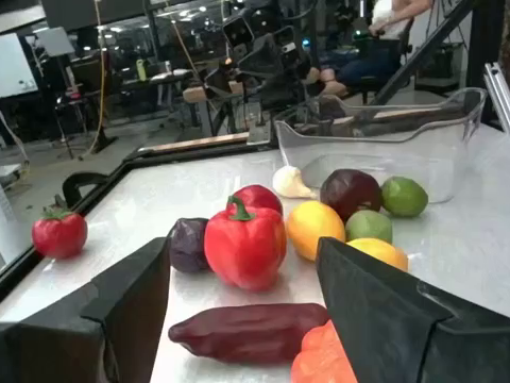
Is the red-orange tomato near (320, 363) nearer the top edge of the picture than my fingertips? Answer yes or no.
no

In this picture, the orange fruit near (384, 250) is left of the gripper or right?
right

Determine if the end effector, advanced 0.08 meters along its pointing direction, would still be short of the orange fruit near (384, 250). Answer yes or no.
yes

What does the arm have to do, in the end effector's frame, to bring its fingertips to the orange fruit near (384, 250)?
right 0.142 meters, down 0.095 meters, forward 0.173 meters

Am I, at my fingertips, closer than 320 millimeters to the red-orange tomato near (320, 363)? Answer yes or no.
yes

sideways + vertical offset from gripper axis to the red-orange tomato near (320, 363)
right 0.055 meters, down 0.111 meters

